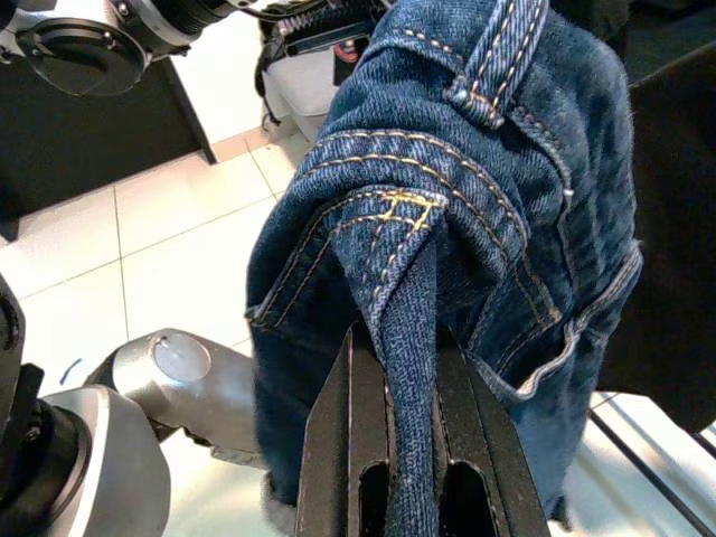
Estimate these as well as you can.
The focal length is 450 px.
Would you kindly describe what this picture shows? A black gripper holds up a blue denim garment with contrasting stitching, with parts of robotic arms and a pale tiled floor in view behind it.
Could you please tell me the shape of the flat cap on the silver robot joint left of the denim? The cap is round.
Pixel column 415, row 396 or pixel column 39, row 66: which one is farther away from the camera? pixel column 39, row 66
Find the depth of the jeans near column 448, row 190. 87 millimetres
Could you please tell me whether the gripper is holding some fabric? Yes, it is.
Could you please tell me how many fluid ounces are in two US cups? There are 16 US fluid ounces in two US cups.
